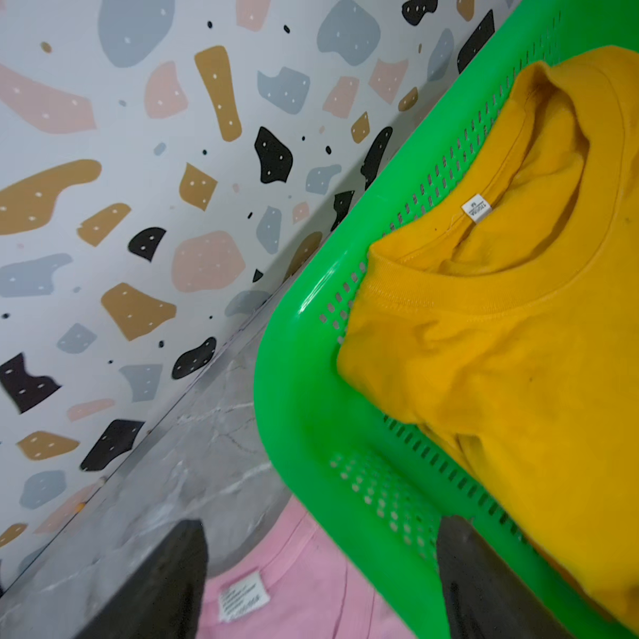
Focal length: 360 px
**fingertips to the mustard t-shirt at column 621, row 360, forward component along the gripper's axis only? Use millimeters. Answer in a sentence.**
The forward distance from the fingertips along the approach axis to the mustard t-shirt at column 621, row 360 is 83 mm.

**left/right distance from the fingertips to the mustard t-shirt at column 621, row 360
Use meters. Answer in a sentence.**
The left/right displacement of the mustard t-shirt at column 621, row 360 relative to the tool tip is 0.141 m to the right.

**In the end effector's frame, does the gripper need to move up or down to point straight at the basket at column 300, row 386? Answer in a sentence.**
In the gripper's frame, pointing straight at the basket at column 300, row 386 requires the gripper to move down.

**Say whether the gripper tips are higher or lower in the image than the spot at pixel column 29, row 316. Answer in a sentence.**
In the image, the gripper tips appear lower than the spot at pixel column 29, row 316.

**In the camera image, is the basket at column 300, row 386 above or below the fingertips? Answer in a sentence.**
In the camera image, the basket at column 300, row 386 is above the fingertips.

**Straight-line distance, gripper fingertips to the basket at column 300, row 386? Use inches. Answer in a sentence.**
Measured at the fingertips, my distance to the basket at column 300, row 386 is 4.0 in.

